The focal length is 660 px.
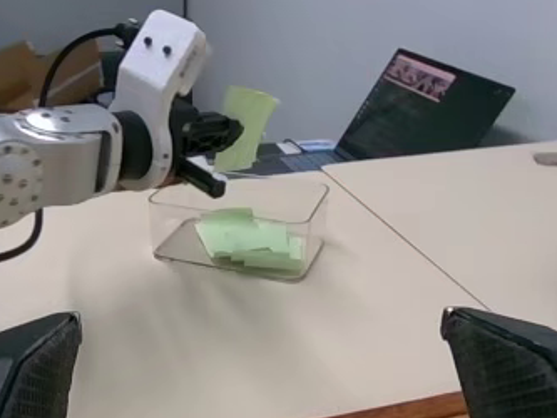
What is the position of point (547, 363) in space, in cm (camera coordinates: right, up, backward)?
(3.1, -1.8, -7.8)

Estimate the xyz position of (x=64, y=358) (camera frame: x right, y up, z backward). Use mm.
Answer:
(-31, -21, -90)

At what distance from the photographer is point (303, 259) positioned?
552mm

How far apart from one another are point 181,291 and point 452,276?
225 mm

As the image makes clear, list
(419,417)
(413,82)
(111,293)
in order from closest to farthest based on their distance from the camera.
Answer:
(419,417)
(111,293)
(413,82)

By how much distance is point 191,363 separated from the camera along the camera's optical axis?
0.428m

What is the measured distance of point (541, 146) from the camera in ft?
2.865

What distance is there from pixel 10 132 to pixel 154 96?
0.336ft

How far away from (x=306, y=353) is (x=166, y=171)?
15.9cm

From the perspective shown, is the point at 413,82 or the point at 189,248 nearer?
the point at 189,248

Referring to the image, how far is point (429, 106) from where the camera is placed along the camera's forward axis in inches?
43.47

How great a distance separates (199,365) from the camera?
0.426 m

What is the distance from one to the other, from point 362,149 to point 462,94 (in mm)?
219

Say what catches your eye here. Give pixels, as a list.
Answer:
- clear box [240,219]

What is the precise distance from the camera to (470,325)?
9.9 centimetres

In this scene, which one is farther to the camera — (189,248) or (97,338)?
(189,248)

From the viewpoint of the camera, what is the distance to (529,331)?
3.46 inches

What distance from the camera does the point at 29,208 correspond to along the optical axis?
37.4 cm
